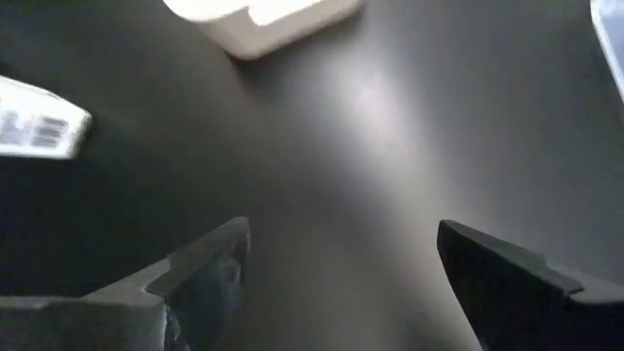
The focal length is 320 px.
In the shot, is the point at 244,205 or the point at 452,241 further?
the point at 244,205

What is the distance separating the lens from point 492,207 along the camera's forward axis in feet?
0.77

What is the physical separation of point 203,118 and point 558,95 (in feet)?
0.88

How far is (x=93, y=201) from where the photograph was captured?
252 mm

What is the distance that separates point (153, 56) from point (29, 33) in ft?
0.34

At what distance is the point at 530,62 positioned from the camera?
0.766 ft

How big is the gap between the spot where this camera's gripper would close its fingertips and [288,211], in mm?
139

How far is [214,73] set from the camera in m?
0.25

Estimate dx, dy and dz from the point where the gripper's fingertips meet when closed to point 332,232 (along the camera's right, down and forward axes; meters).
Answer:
(0.001, 0.021, 0.133)

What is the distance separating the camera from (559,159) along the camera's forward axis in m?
0.23

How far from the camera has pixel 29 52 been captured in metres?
0.25

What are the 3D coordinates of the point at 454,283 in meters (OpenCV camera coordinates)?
(0.042, 0.031, 0.096)

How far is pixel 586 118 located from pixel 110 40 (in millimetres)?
368

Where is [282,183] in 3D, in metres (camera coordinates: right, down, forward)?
(-0.027, 0.003, 0.244)

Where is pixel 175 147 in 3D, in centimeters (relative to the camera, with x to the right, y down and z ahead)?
(-11.1, -2.5, 24.8)

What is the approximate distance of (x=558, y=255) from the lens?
9.16 inches

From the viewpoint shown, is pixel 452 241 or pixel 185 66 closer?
pixel 452 241

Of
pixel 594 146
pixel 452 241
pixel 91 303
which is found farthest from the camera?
pixel 594 146

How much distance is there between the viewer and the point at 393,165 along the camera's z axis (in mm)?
240

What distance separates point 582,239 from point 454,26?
183 millimetres

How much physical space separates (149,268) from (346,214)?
182 mm

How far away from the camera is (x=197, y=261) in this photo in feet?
0.24

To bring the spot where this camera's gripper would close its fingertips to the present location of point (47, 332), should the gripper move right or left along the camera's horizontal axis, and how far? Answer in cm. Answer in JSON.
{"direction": "left", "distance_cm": 4.1}

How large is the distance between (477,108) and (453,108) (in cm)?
1.7

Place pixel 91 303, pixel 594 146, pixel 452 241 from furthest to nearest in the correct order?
1. pixel 594 146
2. pixel 452 241
3. pixel 91 303

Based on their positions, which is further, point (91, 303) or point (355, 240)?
point (355, 240)

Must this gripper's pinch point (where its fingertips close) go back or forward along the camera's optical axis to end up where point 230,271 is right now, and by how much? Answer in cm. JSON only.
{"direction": "back", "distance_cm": 2.1}
